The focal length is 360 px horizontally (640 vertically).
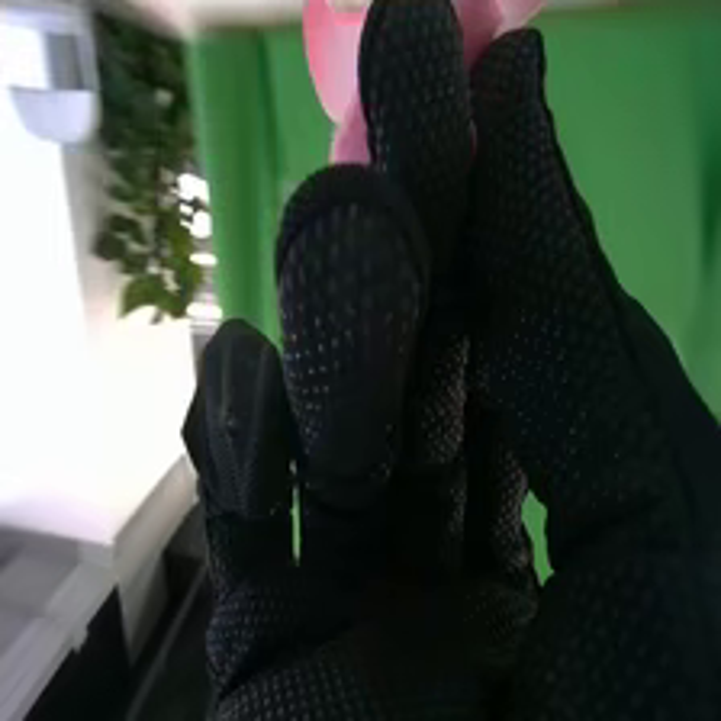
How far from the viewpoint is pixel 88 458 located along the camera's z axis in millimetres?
2249

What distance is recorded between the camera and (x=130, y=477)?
2.500m

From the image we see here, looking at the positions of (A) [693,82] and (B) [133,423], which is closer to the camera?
(A) [693,82]

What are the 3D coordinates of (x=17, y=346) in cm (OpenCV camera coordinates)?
(-204.6, -3.8, 213.1)

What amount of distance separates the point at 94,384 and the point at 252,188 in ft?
5.305

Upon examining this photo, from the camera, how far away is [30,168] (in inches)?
75.53

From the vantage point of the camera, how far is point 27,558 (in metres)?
2.501

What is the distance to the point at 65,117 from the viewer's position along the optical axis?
1810 millimetres

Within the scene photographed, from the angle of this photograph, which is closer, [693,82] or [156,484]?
[693,82]

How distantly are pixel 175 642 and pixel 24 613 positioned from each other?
0.904 metres

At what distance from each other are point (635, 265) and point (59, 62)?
2.471 metres

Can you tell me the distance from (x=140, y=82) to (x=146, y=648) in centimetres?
226.9

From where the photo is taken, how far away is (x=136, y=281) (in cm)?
228.0

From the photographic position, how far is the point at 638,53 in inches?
35.52

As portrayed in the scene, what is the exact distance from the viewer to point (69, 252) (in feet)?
6.554

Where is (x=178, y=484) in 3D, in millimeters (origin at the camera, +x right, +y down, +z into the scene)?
(-1516, 584, 2958)

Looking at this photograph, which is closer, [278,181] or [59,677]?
[278,181]

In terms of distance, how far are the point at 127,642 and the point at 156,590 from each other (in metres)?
0.270

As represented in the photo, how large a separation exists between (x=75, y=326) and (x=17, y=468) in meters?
0.763

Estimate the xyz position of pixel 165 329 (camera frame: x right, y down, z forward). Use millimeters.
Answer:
(-1459, -114, 2663)

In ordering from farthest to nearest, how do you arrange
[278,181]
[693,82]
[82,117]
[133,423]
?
[133,423]
[82,117]
[278,181]
[693,82]

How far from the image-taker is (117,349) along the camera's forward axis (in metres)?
2.301

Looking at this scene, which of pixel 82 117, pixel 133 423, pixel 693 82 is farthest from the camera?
pixel 133 423
